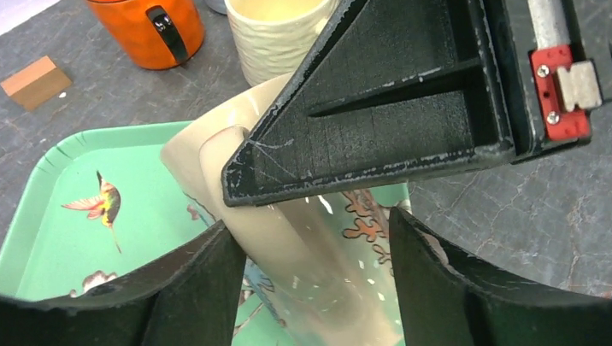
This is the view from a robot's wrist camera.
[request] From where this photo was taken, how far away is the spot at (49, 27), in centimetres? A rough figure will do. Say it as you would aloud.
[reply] Forty-four centimetres.
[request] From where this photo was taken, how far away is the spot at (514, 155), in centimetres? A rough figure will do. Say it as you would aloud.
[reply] Eight centimetres.
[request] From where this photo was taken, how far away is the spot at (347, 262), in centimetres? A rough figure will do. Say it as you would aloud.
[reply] Fourteen centimetres.
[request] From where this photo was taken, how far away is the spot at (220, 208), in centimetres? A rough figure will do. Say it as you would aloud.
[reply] Twelve centimetres.
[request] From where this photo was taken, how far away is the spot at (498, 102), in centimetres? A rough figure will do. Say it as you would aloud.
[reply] Eight centimetres.
